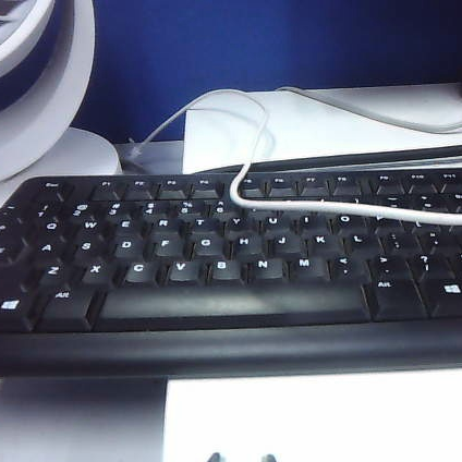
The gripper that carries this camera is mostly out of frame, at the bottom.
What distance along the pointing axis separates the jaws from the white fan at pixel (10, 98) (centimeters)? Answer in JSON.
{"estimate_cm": 31.7}

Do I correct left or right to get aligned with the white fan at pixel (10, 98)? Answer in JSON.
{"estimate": "left"}

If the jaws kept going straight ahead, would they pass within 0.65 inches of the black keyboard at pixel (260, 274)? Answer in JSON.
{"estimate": false}

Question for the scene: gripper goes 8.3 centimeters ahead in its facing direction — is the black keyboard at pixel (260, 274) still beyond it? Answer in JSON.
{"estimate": true}

